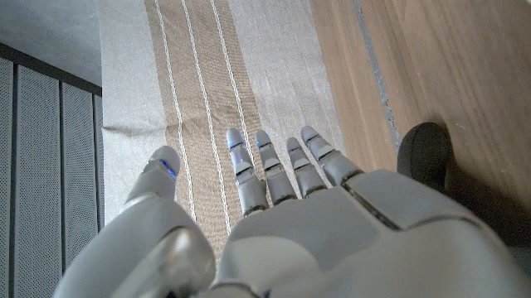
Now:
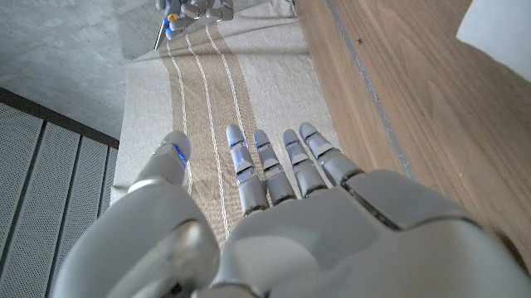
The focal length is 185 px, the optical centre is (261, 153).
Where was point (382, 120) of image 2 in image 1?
[365, 38]
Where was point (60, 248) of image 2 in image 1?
[65, 192]
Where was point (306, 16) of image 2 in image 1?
out of view
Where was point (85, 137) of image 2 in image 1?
[64, 84]
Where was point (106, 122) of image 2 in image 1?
[84, 66]
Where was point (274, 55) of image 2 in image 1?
out of view
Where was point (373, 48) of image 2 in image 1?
out of view
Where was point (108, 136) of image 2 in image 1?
[89, 82]
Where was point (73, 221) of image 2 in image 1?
[72, 168]
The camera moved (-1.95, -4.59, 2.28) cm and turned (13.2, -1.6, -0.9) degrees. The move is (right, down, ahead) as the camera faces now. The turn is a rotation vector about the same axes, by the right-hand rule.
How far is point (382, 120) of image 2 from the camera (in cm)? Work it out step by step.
Match in image 1: (365, 38)
Lens distortion: small, but non-square pixels can throw off triangulation
Depth by eye ≈ 29.7 cm
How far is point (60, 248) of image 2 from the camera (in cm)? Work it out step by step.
Match in image 1: (65, 192)
Lens distortion: small, but non-square pixels can throw off triangulation
Depth by eye ≈ 102.0 cm
